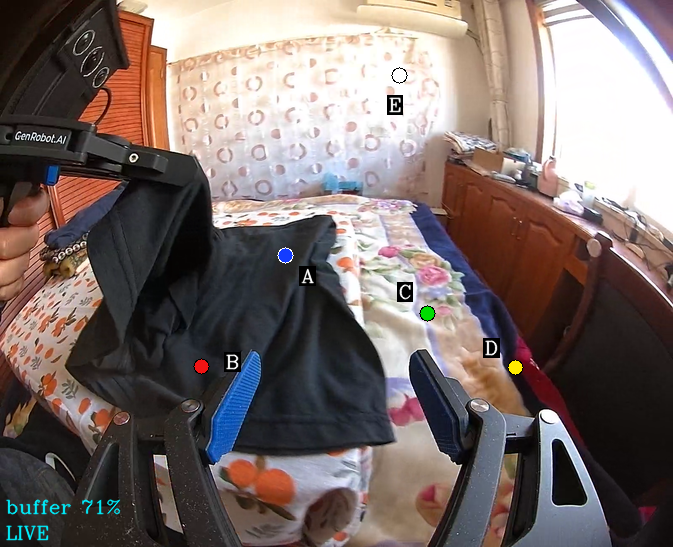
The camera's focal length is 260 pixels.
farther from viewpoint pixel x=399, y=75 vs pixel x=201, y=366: Pixel x=399, y=75.
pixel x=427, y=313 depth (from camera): 668 millimeters.
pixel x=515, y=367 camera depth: 465 millimeters.
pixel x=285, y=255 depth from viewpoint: 325 millimeters.
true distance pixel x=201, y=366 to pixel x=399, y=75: 2317 millimeters.
